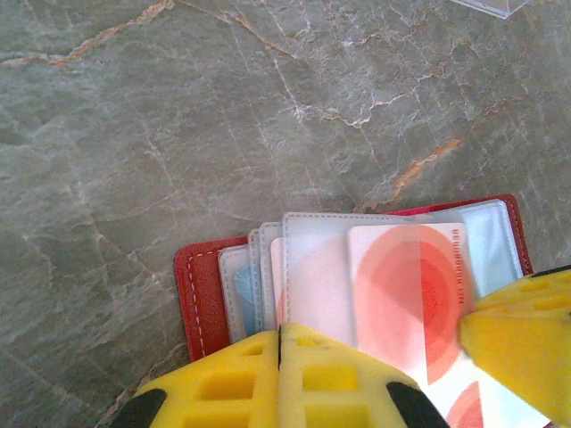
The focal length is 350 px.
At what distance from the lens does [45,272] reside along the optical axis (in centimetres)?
8.1

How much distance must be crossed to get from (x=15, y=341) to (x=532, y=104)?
0.254m

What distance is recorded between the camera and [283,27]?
4.78 inches

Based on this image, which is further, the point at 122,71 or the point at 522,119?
the point at 522,119

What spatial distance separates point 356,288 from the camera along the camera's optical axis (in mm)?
108

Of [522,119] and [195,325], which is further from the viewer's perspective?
[522,119]

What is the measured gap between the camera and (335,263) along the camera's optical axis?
106mm

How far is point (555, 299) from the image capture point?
113mm

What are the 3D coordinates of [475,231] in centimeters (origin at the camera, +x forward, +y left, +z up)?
(14.2, -7.9, -0.7)

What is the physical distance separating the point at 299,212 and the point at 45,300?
2.87 inches

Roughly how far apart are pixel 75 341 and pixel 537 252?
0.211m

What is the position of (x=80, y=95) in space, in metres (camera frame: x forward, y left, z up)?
(0.088, 0.051, 0.030)

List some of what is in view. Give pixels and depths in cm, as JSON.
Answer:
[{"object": "bluish card", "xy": [240, 290], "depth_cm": 9.9}]

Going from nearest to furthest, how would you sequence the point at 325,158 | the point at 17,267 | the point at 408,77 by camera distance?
the point at 17,267 → the point at 325,158 → the point at 408,77

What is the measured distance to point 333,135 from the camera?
12.6cm

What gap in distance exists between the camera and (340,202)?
12.4 cm

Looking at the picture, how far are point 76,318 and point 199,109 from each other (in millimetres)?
64

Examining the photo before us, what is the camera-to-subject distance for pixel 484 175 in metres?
0.169
